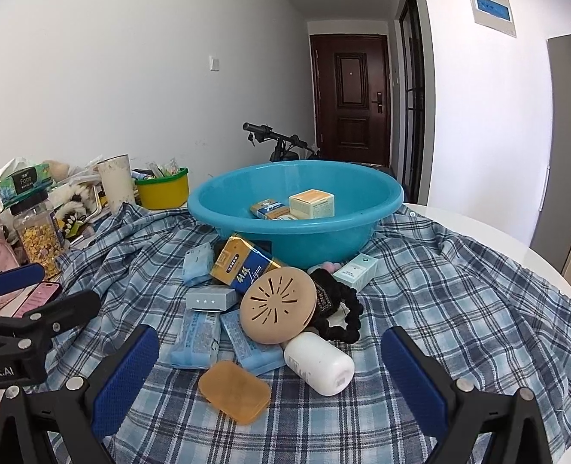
1. Please give distance of point column 244, row 230 from the yellow-and-blue pack at column 246, row 266. Report lengths in millimetres. No need to be exact.
40mm
2. How far is the blue basin at column 295, row 225 from where the picture was taken, in millimetres? No need to be exact.
281mm
3. How far into the scene is point column 457, row 297, counting from the camera, in millimetres? No need to be exact.
295mm
4. Give the depth of point column 351, row 154 relative to the camera. Report lengths in millimetres. No need to be exact.
4152mm
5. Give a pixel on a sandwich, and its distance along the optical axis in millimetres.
Not in the image
6. Report the point-to-point distance between point column 338, row 430 and the amber soap bar at column 235, row 391. Report lengths in millimetres. No need to be exact.
94mm
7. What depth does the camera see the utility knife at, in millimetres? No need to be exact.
No utility knife in this image
